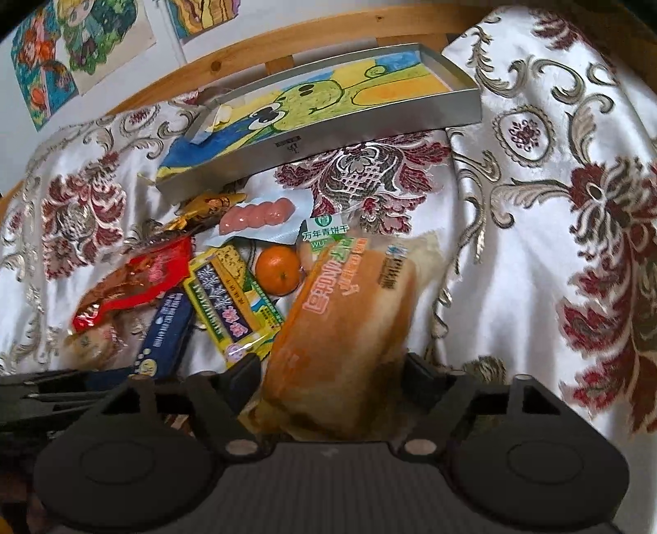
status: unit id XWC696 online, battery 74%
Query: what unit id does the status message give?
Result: the unit id is XWC696.
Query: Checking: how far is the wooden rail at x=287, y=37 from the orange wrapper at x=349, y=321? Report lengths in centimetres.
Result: 49.2
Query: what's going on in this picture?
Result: a black gripper is in front of a pile of packaged snacks, a bread loaf in a plastic bag and a small orange fruit, all on a white cloth with dark red and gold patterns, with a grey-framed cartoon picture behind them.
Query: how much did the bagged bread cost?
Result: can't tell from the photo
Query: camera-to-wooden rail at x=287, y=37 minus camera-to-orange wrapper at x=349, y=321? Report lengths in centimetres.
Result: 24.8
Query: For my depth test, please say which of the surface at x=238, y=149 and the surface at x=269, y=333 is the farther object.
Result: surface at x=238, y=149
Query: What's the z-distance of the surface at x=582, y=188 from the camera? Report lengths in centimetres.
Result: 15.2
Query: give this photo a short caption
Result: snacks and bread on a patterned cloth
